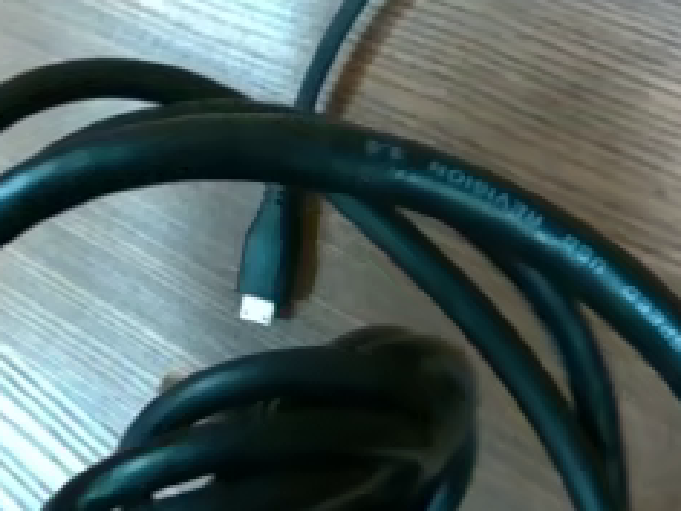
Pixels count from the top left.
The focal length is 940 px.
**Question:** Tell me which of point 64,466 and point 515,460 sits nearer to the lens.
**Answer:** It looks like point 515,460 is nearer.

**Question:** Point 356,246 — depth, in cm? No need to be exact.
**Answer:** Close to 26 centimetres.

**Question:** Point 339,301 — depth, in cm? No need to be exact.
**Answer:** Around 26 centimetres.

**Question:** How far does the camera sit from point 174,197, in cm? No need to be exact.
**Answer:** Close to 29 centimetres.

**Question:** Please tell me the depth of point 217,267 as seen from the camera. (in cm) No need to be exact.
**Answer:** The camera is 28 centimetres from point 217,267.

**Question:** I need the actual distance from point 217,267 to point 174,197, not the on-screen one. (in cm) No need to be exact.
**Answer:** I'd say 3 centimetres.

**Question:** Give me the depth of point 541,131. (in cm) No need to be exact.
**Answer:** I'd say 25 centimetres.

